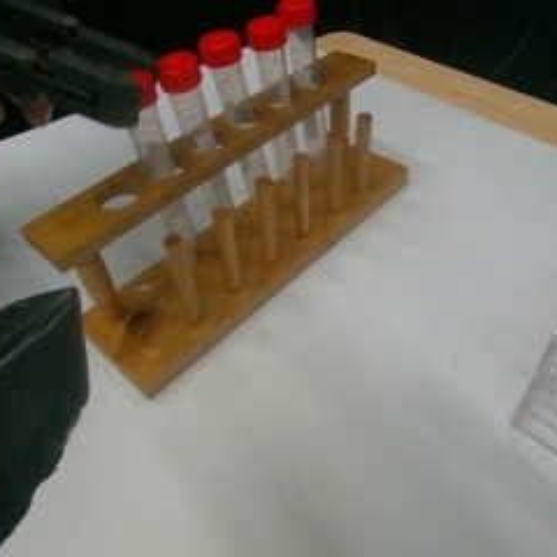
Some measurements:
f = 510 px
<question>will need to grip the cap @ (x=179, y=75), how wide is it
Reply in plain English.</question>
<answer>A gripper closing on the cap @ (x=179, y=75) needs an opening of about 0.019 m.</answer>
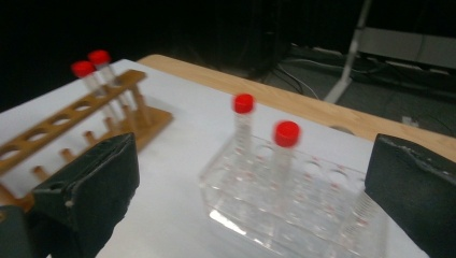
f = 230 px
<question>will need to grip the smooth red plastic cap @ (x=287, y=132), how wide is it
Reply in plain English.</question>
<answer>A gripper closing on the smooth red plastic cap @ (x=287, y=132) needs an opening of about 0.018 m.</answer>
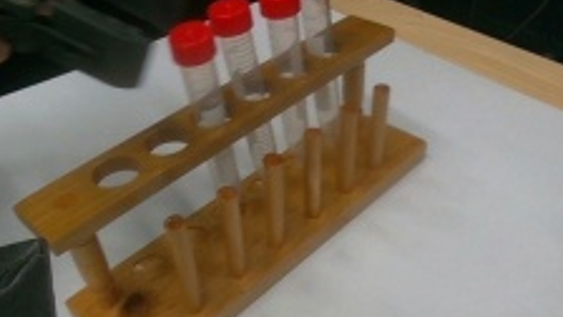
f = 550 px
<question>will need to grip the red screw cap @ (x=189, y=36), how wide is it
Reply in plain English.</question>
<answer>A gripper closing on the red screw cap @ (x=189, y=36) needs an opening of about 0.018 m.</answer>
